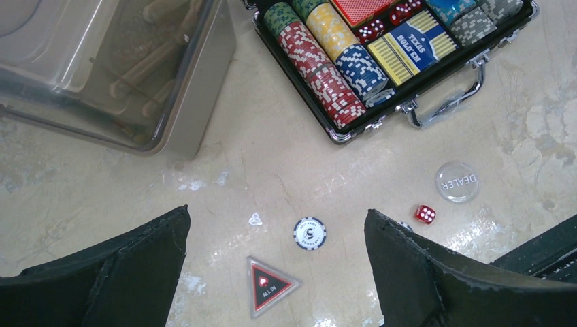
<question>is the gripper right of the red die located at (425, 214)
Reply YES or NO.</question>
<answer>NO</answer>
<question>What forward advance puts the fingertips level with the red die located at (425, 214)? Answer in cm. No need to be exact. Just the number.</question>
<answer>10</answer>
